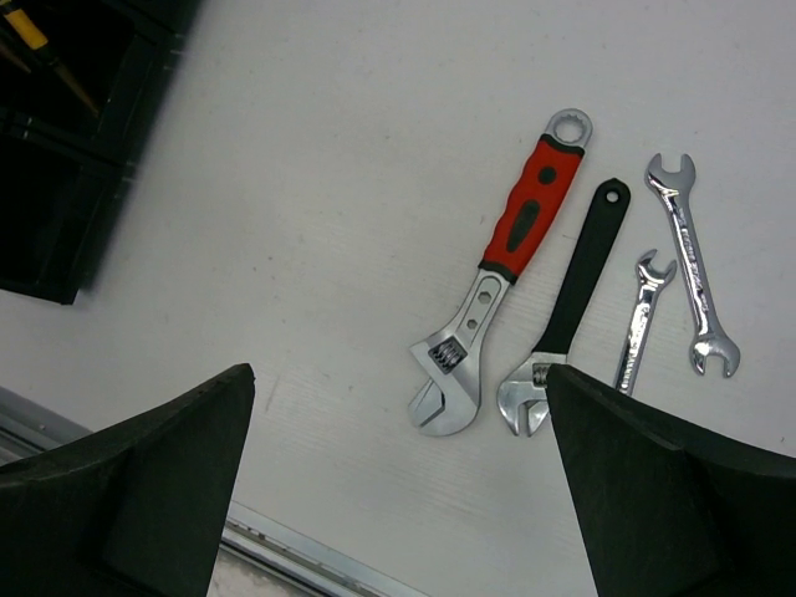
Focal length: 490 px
If the arms must not cross, with one working from the image's left and the other from its right, which object goes to the right arm, the small silver wrench at <653, 280> or the red-handled adjustable wrench at <443, 407>?
(a) the small silver wrench
(b) the red-handled adjustable wrench
a
Does the small silver wrench at <653, 280> sit sideways between the red-handled adjustable wrench at <443, 407> and the image's right edge?
(a) yes
(b) no
a
